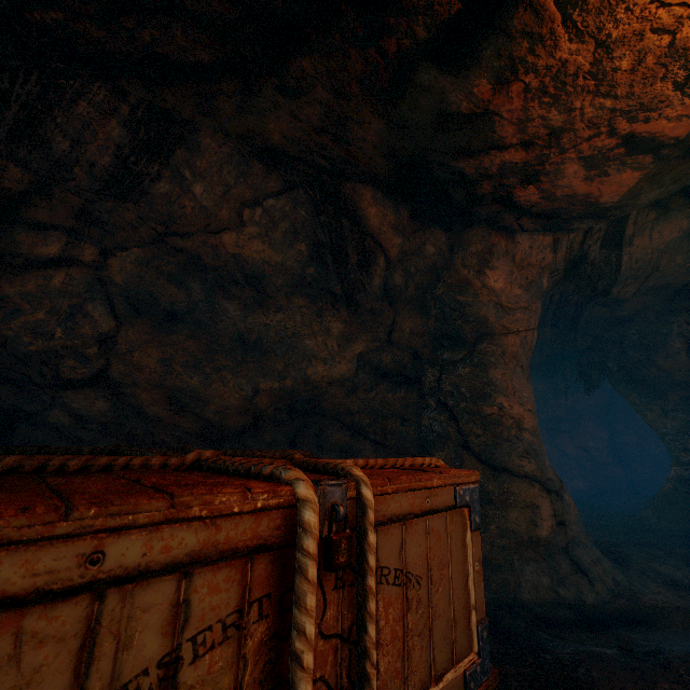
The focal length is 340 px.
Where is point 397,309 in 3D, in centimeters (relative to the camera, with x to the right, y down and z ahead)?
(87, -58, 575)

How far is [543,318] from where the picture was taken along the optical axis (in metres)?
9.35

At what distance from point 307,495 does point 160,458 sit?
667mm

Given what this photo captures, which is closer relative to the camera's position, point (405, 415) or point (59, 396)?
point (59, 396)

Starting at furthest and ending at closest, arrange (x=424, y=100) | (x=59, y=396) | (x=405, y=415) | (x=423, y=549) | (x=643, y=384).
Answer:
(x=643, y=384) > (x=405, y=415) > (x=59, y=396) > (x=424, y=100) > (x=423, y=549)

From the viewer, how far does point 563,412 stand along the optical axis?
1411cm

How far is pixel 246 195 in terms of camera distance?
4.43 meters

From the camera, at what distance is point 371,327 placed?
18.6 ft

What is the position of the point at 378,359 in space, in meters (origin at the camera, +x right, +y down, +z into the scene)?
(0.57, 0.24, 5.77)

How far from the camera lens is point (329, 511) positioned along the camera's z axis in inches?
40.3

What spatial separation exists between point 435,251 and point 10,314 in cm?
538

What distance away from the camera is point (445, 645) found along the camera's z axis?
1.37m

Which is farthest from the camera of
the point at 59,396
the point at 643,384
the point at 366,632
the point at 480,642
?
the point at 643,384

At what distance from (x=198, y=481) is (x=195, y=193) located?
412 cm

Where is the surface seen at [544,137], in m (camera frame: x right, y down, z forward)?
(1.96, -2.04, 3.38)

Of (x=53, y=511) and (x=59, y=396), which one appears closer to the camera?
(x=53, y=511)

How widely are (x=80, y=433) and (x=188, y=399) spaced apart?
124cm

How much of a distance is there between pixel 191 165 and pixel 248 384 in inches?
108

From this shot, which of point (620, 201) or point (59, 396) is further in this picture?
point (620, 201)

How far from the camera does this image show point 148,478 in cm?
99

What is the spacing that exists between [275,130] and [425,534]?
4.21 metres

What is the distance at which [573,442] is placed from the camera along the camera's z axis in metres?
13.6

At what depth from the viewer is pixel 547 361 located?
13.1 metres
